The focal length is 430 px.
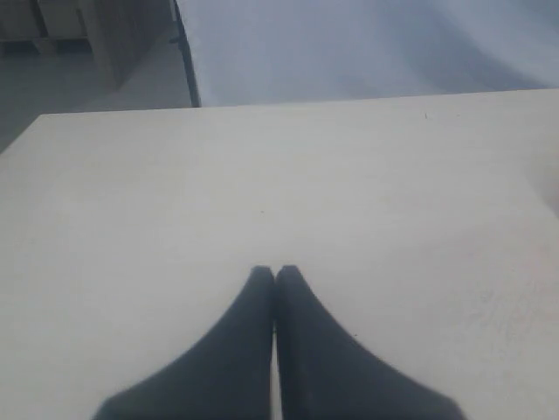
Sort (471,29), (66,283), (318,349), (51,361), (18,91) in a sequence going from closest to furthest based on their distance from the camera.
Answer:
(318,349) → (51,361) → (66,283) → (471,29) → (18,91)

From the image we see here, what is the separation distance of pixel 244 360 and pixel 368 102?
612mm

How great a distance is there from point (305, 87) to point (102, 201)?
0.501 m

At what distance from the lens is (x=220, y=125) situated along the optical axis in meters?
0.606

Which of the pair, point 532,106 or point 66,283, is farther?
point 532,106

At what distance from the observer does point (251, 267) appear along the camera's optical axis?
0.374 m

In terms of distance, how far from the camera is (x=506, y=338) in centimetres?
30.2

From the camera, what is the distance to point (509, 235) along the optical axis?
0.387 metres

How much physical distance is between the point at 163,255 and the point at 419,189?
0.884 ft

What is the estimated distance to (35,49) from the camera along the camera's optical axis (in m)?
3.046

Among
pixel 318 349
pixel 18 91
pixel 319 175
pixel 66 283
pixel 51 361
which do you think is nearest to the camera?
pixel 318 349

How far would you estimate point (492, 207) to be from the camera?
0.422m

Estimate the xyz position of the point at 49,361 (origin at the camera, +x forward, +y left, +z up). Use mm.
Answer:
(312, 164, -123)

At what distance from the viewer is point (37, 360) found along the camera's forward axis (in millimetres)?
313

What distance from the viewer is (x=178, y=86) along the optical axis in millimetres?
2387

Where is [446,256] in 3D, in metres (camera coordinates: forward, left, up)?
(0.370, -0.145, -0.057)

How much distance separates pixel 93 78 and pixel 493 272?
2672 mm

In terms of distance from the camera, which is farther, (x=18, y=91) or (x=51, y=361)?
(x=18, y=91)

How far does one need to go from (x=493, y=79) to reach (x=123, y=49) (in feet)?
7.741

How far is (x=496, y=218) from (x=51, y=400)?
392mm

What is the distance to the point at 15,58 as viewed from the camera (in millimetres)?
2961

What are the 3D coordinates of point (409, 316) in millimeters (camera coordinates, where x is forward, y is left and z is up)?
(323, -98, -94)
